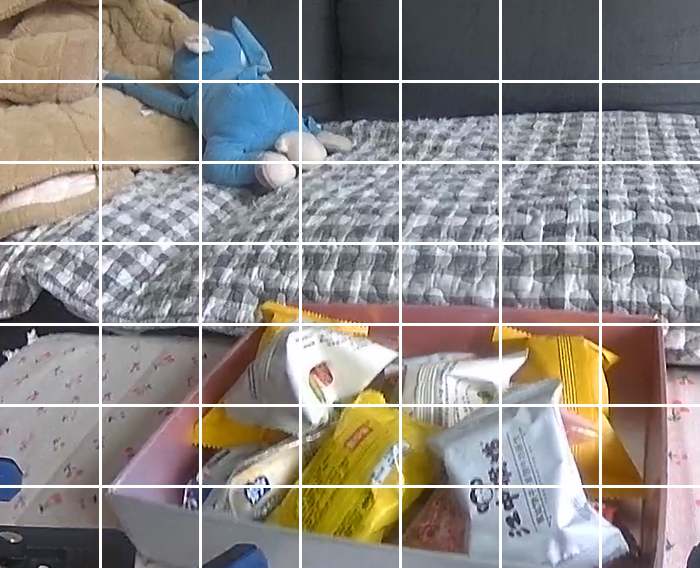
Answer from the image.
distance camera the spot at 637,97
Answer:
Estimated at 78.2 centimeters.
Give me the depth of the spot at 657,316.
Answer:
Roughly 34.8 centimeters from the viewpoint.
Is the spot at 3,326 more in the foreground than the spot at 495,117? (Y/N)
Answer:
Y.
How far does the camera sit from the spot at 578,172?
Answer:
Its depth is about 55.4 centimeters.
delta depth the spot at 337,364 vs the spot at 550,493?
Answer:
The spot at 337,364 is farther by 9.6 centimeters.
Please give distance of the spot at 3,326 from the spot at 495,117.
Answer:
They're about 67.2 centimeters apart.
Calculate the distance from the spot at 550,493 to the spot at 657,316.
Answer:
Around 17.2 centimeters.
